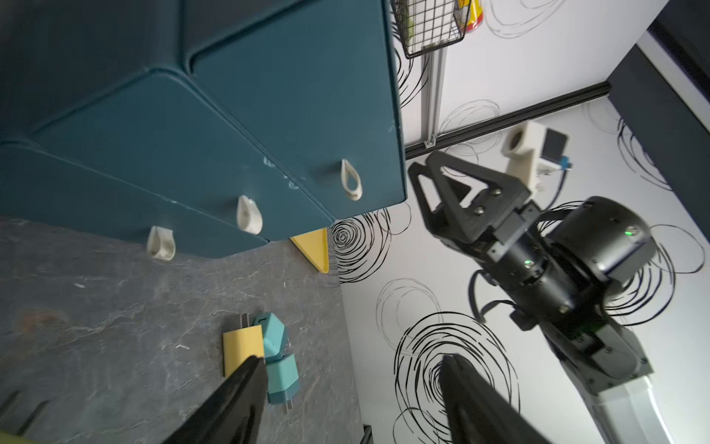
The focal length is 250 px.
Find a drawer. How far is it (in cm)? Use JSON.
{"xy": [299, 76], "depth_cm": 9.8}
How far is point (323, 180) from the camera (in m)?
0.17
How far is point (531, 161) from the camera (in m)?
0.24
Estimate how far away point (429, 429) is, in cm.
64.5
